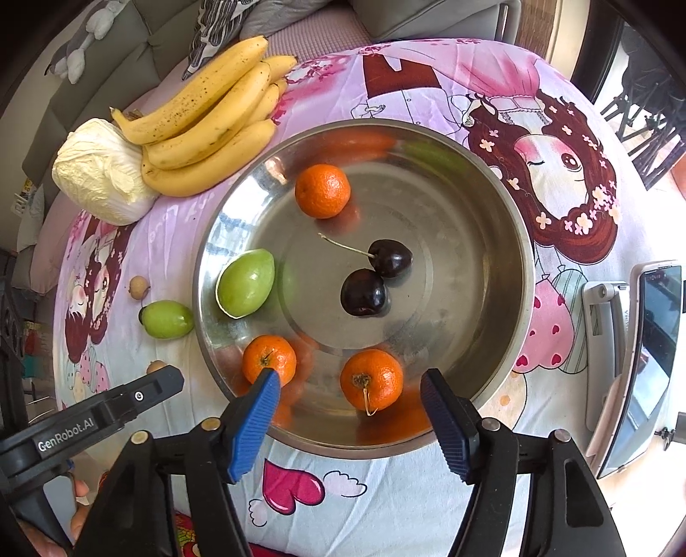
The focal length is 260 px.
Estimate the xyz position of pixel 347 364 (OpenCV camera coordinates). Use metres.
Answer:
(0.000, 0.037, 0.153)

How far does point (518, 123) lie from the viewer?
0.163m

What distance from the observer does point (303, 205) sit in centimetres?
17.5

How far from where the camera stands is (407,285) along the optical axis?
6.86 inches

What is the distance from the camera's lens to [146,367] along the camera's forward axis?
222 millimetres

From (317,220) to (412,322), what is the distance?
106mm

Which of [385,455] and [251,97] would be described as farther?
[251,97]

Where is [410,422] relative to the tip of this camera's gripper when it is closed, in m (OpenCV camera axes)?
(0.036, 0.034, 0.012)

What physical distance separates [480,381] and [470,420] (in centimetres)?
6.5

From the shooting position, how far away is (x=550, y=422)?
0.126 m

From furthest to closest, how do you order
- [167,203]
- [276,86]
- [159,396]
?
[167,203] > [276,86] > [159,396]

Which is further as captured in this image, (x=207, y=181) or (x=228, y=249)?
(x=207, y=181)

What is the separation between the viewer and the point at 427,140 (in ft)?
0.509

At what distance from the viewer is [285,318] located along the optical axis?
192 mm

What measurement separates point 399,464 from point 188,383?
19.2 centimetres

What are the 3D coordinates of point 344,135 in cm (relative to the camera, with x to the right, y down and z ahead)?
(-0.3, -13.0, 17.6)

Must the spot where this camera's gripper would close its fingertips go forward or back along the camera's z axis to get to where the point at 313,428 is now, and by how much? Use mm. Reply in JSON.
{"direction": "forward", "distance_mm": 23}

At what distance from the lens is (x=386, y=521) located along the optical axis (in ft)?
0.458

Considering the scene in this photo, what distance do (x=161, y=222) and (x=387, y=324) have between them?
28.4cm

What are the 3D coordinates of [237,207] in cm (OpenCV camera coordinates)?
(-9.1, -7.8, 19.3)

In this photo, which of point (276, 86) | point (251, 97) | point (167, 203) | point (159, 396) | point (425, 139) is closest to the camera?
point (159, 396)

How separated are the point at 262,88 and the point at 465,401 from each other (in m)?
0.298

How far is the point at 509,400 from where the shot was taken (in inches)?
5.44

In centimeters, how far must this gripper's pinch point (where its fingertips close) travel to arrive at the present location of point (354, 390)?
2.0

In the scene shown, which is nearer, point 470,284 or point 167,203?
point 470,284

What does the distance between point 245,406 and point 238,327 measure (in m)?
0.125

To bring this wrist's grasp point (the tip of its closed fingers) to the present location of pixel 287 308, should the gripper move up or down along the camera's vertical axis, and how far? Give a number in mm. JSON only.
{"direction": "up", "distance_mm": 32}
